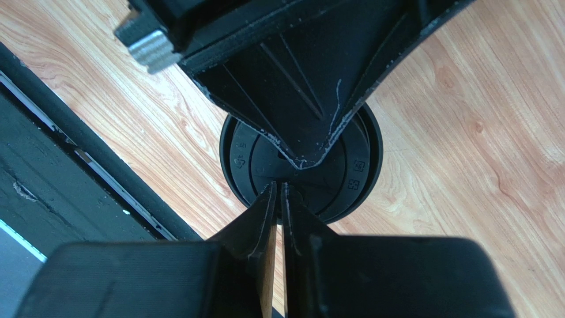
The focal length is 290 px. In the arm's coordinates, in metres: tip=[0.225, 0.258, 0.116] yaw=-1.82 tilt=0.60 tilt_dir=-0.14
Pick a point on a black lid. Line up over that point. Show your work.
Black lid: pixel (242, 159)
Going straight down, the gripper lands at: (288, 144)
Offset right in the image ≈ -0.018 m
Offset up in the image ≈ 0.017 m, after correcting for the viewing angle (in raw pixels, the point is below the landing spot)
Image right, in the arm's axes = (cos(yaw), sin(yaw)) = (cos(-1.82), sin(-1.82)) = (-0.247, -0.969)
Image up, in the arm's axes = (-sin(yaw), cos(yaw)) = (0.969, -0.247)
Move = offset right × image right + offset up × image up = -0.018 × (-0.247, -0.969) + 0.017 × (0.969, -0.247) = (0.021, 0.013) m
New position = tip + move = (0.225, 0.258) + (0.021, 0.013) = (0.246, 0.271) m
Length of the move = √(0.021² + 0.013²) = 0.025 m
Lined up already (within 0.02 m)? 0.025 ≥ 0.02, so no
